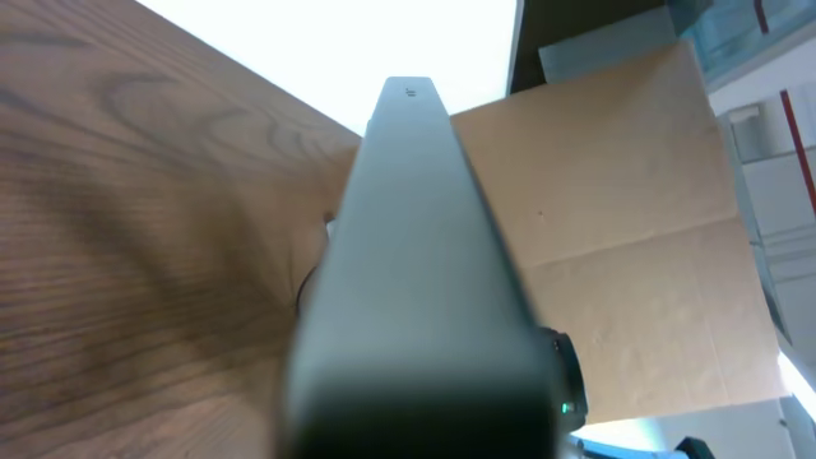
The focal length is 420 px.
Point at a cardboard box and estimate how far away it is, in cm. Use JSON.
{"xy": [596, 151], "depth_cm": 96.0}
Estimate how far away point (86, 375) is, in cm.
23.8
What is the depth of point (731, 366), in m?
0.905
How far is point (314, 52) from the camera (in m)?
0.555
